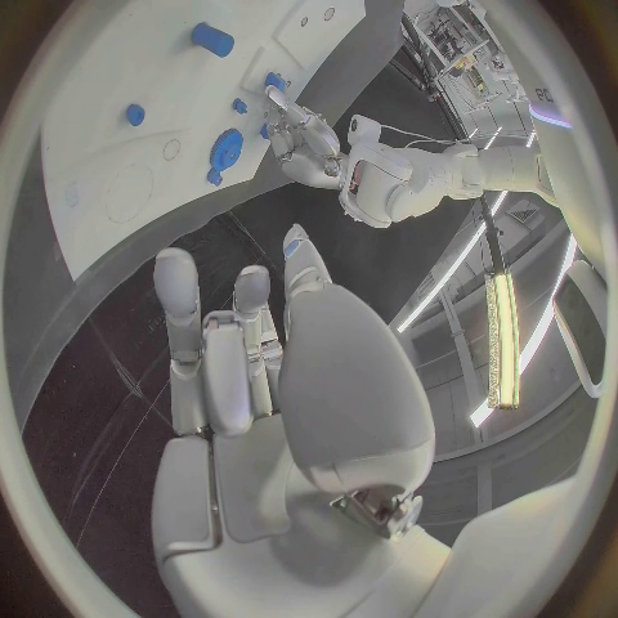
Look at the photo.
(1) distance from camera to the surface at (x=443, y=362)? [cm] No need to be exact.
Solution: I'd estimate 222 cm.
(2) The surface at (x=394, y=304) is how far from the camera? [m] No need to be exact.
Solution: 1.29 m from the camera.
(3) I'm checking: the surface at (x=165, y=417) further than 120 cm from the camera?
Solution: No.
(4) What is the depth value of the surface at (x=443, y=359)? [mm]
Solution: I'd estimate 2232 mm.
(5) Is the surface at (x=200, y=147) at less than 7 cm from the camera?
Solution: No.
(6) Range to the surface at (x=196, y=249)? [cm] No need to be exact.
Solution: Roughly 67 cm.
